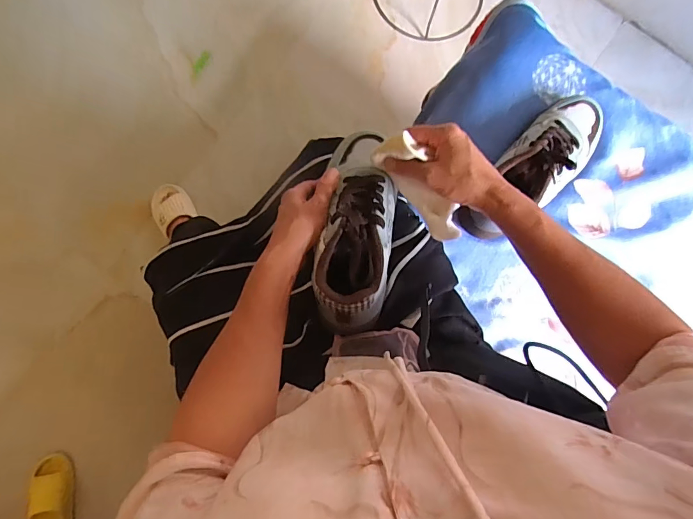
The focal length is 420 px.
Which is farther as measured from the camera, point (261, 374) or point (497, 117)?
point (497, 117)

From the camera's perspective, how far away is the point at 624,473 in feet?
0.727

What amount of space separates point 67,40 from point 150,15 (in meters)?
0.242

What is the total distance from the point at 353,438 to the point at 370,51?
4.034 feet

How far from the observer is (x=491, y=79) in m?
0.663

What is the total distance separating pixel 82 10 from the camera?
3.944 feet

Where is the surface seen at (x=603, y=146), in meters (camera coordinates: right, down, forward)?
(0.396, -0.174, 0.645)

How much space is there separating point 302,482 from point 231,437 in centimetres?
11.3

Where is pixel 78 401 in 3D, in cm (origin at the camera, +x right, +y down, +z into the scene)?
(-75.0, 39.8, 116.7)

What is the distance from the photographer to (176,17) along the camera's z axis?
4.040ft

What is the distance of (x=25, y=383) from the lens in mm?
1141

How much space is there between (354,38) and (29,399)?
54.12 inches

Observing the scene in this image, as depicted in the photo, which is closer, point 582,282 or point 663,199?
point 582,282

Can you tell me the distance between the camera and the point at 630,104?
2.215ft

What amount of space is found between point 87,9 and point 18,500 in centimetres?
138.4

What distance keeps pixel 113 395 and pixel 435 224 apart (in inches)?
44.21

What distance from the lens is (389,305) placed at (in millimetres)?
523

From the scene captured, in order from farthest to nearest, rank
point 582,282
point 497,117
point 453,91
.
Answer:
point 453,91 → point 497,117 → point 582,282

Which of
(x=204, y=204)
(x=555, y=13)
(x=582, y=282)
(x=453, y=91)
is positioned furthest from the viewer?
(x=555, y=13)

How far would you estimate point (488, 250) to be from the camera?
0.638 metres

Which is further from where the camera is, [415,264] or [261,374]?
[415,264]

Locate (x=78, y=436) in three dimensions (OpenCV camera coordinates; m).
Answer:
(-0.746, 0.495, 1.164)

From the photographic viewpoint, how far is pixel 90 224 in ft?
3.839
